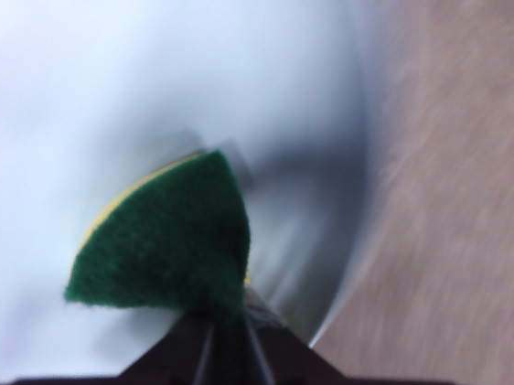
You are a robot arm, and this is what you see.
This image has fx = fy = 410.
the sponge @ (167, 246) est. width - 5.4 cm
